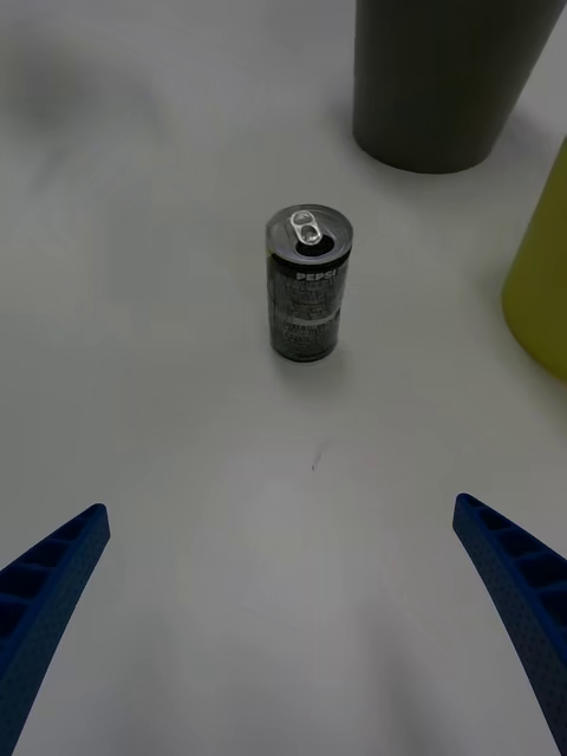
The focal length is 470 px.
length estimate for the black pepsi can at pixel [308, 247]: 11 centimetres
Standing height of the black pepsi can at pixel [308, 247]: 10 centimetres
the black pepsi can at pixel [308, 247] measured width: 5 centimetres
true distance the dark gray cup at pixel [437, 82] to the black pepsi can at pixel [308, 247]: 25 centimetres
